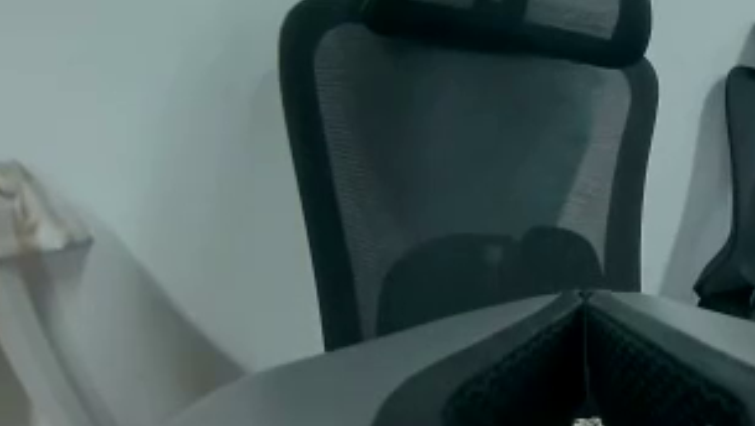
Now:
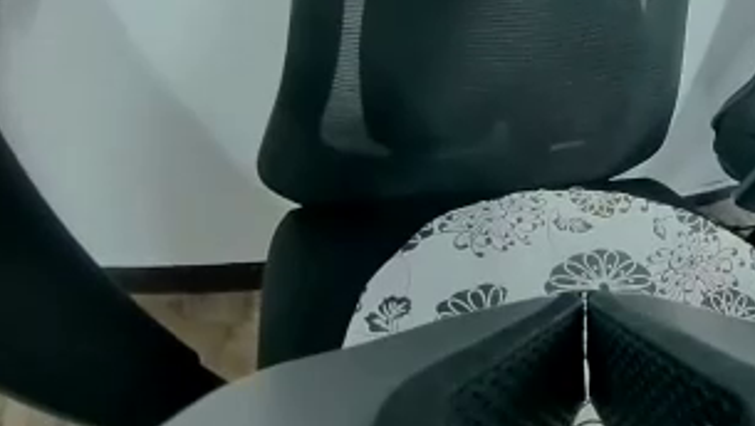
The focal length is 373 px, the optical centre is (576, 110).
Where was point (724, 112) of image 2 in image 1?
[703, 279]
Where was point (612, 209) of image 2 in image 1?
out of view
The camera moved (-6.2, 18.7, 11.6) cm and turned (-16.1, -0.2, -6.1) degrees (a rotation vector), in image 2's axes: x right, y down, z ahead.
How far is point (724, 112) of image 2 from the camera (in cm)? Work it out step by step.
In image 1: (703, 279)
Lens distortion: too large to triangulate
Depth by eye ≈ 83.9 cm
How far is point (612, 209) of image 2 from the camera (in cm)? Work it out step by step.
In image 1: out of view, so can't triangulate
Depth by eye ≈ 39.1 cm
